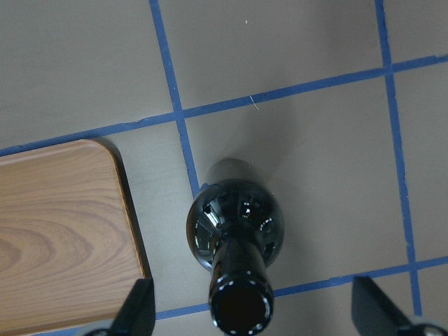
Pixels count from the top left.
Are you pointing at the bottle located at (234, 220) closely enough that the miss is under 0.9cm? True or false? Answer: False.
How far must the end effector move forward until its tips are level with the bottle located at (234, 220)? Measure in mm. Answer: About 53mm.
